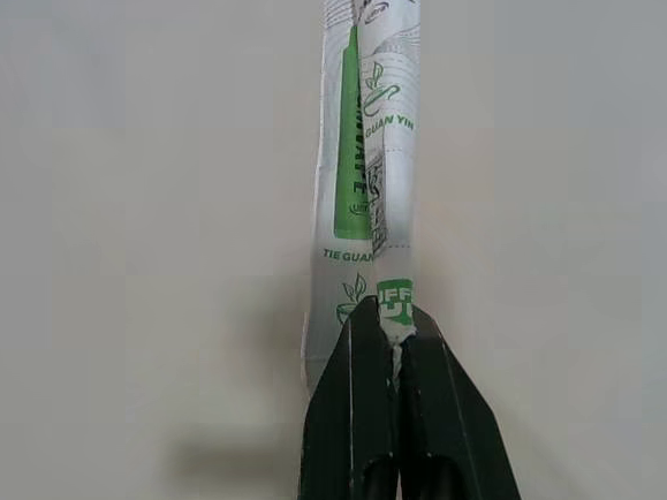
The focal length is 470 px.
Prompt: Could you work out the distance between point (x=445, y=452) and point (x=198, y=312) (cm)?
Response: 10.6

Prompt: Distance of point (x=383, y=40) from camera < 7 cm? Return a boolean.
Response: false

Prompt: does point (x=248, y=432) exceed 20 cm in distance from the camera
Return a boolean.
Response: false

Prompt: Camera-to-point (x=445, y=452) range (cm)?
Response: 6.3

